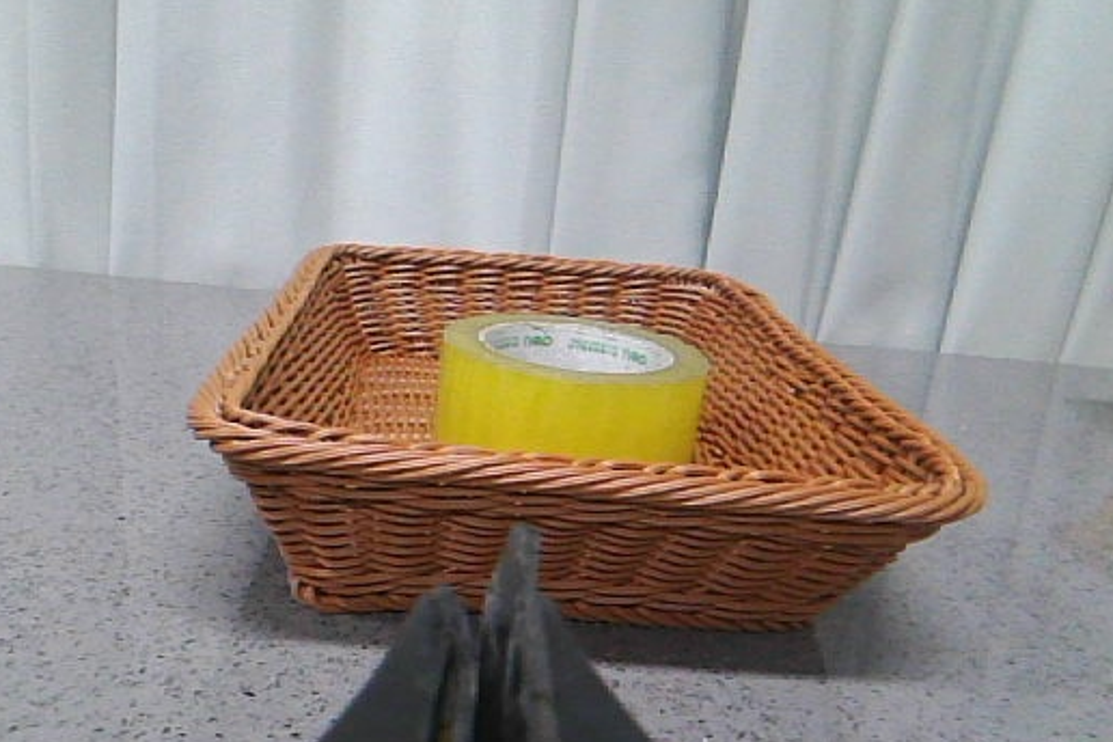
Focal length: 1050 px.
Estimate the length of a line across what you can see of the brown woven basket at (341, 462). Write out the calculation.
True size ≈ 23.8 cm
Edge pixels: (188, 421), (959, 456)
Size in the image = √((959 − 188)² + (456 − 421)²) = 772 px
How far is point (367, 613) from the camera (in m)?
0.339
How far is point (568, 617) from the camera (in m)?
0.342
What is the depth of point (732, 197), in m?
0.755
